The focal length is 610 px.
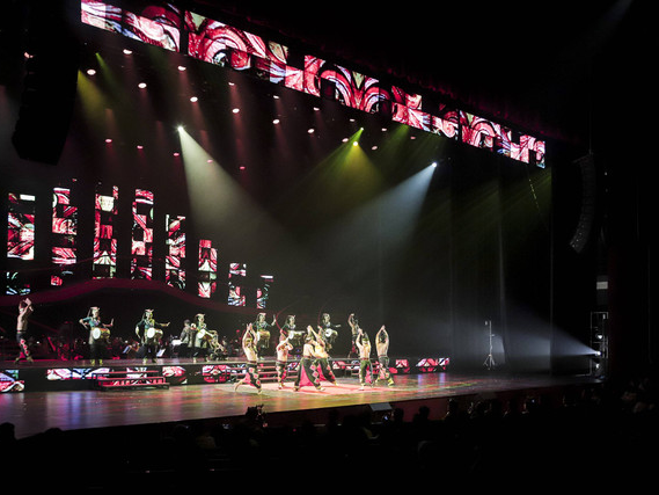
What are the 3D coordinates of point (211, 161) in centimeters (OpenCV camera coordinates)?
(-353, -256, 1837)

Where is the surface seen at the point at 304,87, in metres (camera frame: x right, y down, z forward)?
(-0.47, -2.97, 11.43)

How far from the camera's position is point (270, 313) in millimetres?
20299

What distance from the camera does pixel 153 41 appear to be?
31.4 ft

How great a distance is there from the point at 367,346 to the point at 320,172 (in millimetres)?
7161

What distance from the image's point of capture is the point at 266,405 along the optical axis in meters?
10.3

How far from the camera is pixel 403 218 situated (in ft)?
66.0

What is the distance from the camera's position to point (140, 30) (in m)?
9.42

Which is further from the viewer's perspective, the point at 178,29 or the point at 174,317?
the point at 174,317

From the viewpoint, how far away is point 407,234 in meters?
20.1

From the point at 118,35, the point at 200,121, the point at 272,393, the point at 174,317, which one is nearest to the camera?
the point at 118,35

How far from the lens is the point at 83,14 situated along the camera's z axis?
8890 mm

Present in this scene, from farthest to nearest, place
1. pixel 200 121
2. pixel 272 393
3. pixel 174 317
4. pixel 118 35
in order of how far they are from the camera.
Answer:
pixel 174 317 → pixel 200 121 → pixel 272 393 → pixel 118 35

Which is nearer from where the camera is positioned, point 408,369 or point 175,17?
point 175,17

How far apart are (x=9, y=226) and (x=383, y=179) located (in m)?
10.8

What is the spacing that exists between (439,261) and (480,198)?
7.99ft

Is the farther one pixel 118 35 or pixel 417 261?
pixel 417 261

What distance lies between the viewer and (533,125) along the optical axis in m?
14.4

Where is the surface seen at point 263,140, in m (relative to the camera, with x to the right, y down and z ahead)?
(-1.84, -2.97, 17.11)

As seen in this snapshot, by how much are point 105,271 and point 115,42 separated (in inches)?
358

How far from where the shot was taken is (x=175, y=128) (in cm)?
1680

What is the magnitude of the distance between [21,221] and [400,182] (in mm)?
11051

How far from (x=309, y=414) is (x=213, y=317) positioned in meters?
11.0
